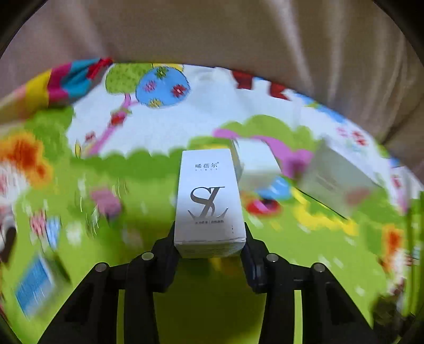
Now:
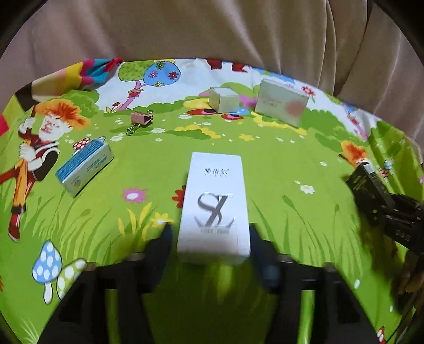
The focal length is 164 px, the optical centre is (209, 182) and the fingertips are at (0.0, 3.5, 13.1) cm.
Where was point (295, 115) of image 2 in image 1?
[353, 204]
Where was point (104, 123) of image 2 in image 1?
[66, 183]
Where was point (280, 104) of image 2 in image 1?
[340, 189]
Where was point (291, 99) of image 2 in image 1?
[357, 186]
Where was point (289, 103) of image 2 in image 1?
[353, 190]
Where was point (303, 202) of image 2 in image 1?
out of view
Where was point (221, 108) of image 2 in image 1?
[245, 182]
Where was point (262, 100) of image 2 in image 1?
[317, 176]
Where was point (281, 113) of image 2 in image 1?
[337, 200]
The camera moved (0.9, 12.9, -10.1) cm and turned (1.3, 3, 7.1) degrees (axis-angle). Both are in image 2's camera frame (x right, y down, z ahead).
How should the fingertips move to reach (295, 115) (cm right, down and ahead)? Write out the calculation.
Match in image 1: (353, 204)
Lens distortion: too large to triangulate
Estimated depth ≈ 24.4 cm
Right of the camera ≈ 15.3 cm
Down from the camera ≈ -12.0 cm
Offset = (right, down, depth) - fingertips = (15.3, -12.0, 24.4) - (0.0, 3.5, 13.1) = (15.3, -15.5, 11.3) cm
Would the fingertips close on that exact spot? no
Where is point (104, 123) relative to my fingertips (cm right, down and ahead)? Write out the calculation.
Match in image 1: (66, 183)
Lens distortion: too large to triangulate
Estimated depth ≈ 23.1 cm
Right of the camera ≈ -18.4 cm
Down from the camera ≈ -10.5 cm
Offset = (right, down, depth) - fingertips = (-18.4, -10.5, 23.1) - (0.0, 3.5, 13.1) = (-18.4, -14.0, 10.0) cm
Would the fingertips close on that exact spot? no
